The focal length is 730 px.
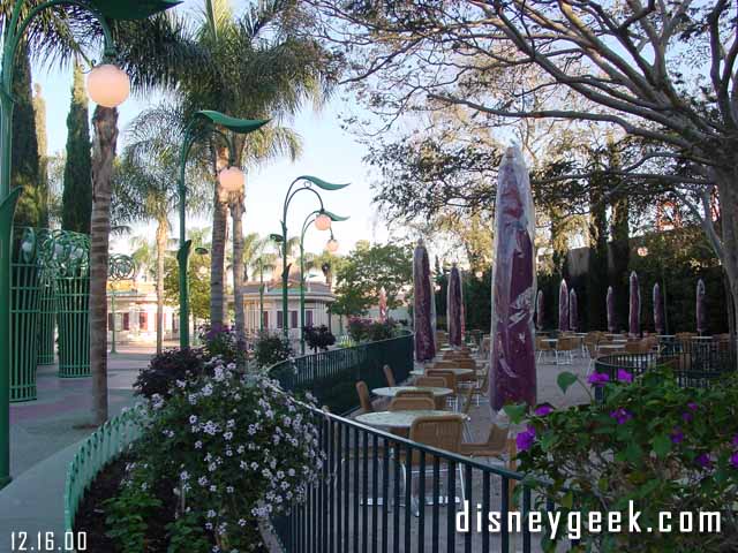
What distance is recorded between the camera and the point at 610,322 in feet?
94.7

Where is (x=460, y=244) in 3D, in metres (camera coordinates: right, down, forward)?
(3.56, -1.23, 28.55)

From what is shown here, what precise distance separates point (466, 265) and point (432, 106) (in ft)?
66.7

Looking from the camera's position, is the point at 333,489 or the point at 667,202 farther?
the point at 667,202

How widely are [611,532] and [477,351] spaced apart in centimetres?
2474

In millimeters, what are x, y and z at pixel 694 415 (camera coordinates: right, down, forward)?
(985, 420, 2223)

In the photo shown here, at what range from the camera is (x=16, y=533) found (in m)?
5.36

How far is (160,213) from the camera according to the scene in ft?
110

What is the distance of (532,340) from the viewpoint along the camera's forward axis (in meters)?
8.02

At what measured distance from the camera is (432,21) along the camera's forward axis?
9781 millimetres

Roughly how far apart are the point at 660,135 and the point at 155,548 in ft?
25.0

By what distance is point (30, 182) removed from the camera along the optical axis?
67.5 feet

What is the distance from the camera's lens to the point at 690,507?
227 cm

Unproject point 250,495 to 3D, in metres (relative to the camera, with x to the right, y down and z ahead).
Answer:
(-0.72, 1.34, 4.48)

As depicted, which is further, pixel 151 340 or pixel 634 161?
pixel 151 340

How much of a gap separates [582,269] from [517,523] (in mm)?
35609

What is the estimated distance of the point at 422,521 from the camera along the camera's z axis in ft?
10.4

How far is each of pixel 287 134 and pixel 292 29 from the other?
1257cm

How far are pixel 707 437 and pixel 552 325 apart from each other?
3693cm

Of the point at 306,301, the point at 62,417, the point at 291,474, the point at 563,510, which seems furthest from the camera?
the point at 306,301

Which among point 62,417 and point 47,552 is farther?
point 62,417

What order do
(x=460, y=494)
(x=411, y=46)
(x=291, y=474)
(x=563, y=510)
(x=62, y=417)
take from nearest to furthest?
(x=563, y=510) → (x=291, y=474) → (x=460, y=494) → (x=411, y=46) → (x=62, y=417)

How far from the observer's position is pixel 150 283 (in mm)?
79250
